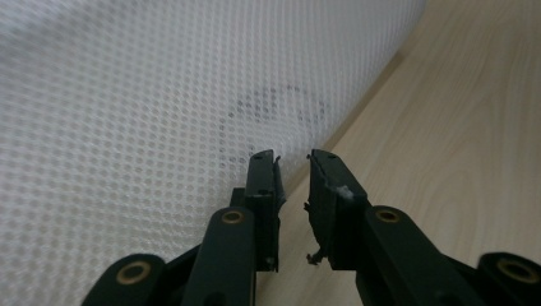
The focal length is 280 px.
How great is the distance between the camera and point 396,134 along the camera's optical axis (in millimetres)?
185

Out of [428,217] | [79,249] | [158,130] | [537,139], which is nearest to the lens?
[79,249]

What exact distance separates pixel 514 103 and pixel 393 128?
124 millimetres

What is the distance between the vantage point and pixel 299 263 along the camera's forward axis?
0.131 m

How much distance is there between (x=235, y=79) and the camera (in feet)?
0.465

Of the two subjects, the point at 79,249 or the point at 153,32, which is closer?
the point at 79,249

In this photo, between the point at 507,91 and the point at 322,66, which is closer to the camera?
the point at 322,66

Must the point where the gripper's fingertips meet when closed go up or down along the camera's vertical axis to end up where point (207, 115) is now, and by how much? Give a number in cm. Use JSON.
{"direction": "up", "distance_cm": 2.5}

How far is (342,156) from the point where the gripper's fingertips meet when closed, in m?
0.064

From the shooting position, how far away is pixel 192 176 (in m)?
0.110

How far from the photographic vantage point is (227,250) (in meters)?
0.058

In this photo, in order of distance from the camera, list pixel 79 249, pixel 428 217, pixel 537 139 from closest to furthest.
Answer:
pixel 79 249 → pixel 428 217 → pixel 537 139

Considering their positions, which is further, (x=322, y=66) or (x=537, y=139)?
(x=537, y=139)

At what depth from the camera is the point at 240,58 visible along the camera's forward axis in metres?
0.149

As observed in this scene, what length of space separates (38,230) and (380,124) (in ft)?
0.604

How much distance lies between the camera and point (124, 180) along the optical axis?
100mm

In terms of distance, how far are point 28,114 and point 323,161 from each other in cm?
10.3

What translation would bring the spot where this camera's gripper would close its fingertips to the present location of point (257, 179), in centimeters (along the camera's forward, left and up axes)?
(-3.2, 1.4, 0.0)

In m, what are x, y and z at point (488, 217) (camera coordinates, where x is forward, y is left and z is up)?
(0.157, -0.124, -0.037)

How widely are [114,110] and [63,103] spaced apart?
0.66 inches

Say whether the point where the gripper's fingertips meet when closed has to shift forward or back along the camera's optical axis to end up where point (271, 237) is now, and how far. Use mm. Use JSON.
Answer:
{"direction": "back", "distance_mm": 38}

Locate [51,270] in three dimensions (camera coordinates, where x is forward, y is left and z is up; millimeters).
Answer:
(83, 66, -35)

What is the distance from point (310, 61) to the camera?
0.161 m

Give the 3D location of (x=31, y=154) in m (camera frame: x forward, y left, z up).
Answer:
(0.093, 0.081, -0.001)

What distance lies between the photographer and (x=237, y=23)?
0.157 meters

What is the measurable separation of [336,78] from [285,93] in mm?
37

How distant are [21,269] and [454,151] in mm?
224
